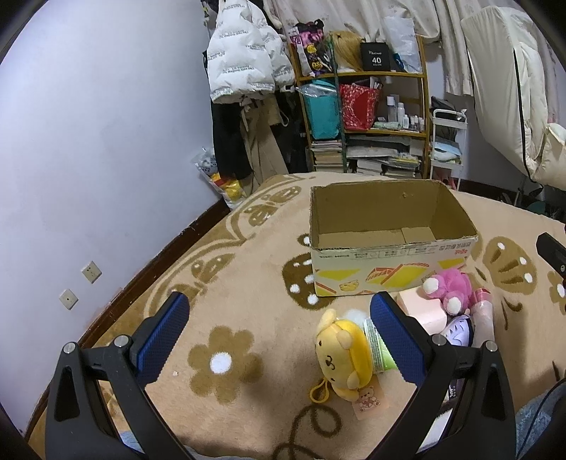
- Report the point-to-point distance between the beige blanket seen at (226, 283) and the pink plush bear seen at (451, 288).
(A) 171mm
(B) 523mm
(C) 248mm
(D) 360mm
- D
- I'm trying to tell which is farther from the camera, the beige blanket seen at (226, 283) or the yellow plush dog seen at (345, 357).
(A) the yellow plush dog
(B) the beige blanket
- B
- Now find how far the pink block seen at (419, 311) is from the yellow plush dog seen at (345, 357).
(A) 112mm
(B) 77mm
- A
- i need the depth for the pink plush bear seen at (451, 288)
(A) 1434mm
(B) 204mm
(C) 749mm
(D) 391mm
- B
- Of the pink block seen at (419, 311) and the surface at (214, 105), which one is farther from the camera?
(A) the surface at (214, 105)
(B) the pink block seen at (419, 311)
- A
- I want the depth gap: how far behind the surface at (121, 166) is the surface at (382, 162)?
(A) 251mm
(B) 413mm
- A
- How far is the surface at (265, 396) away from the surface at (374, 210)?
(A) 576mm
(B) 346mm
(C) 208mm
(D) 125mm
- B
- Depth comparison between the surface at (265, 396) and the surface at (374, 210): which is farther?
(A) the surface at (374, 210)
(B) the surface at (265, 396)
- A
